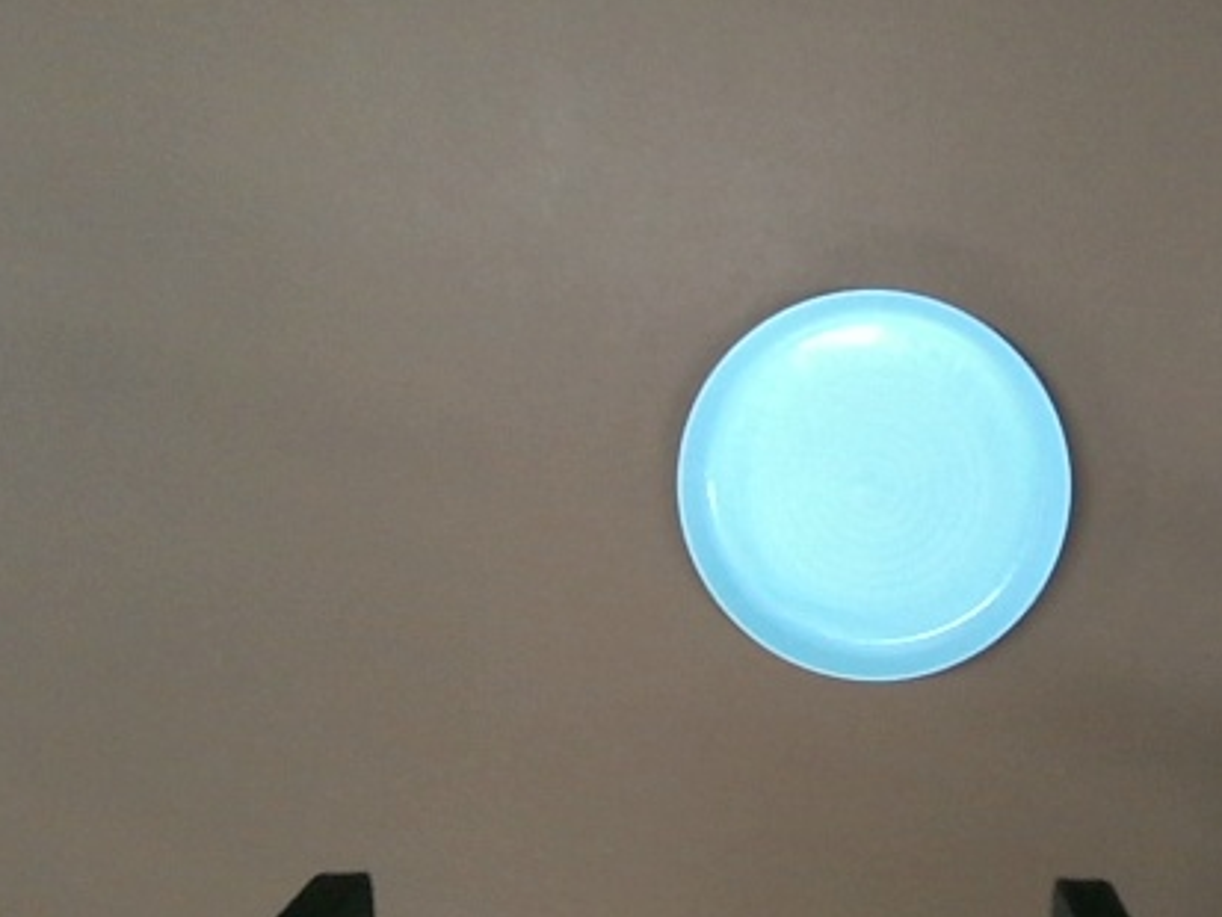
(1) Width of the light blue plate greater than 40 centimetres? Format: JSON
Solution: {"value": false}
